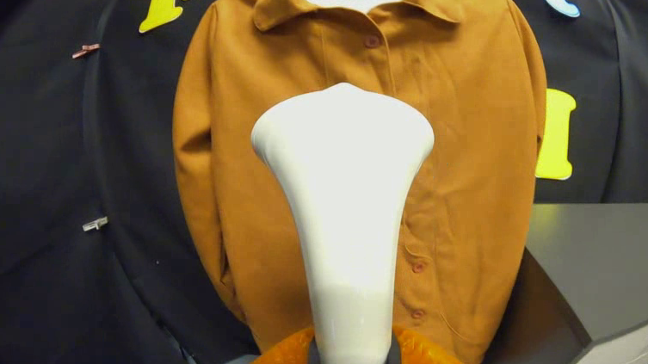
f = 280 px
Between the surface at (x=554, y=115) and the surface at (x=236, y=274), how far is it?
about 88 centimeters
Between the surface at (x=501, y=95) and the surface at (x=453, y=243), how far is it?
about 19 centimeters
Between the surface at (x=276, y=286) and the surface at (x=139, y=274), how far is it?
about 89 centimeters
